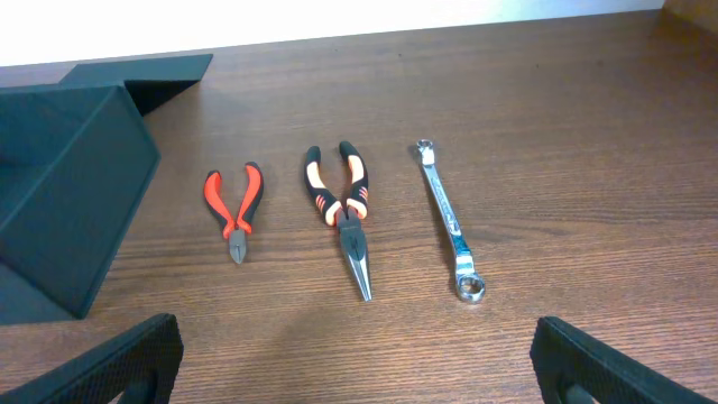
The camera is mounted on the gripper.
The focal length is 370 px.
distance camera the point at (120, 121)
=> 30.9cm.
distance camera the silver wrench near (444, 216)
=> 29.0cm.
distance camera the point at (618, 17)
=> 56.8cm.
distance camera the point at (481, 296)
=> 24.6cm.
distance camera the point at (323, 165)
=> 34.8cm.
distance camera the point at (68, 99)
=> 31.7cm.
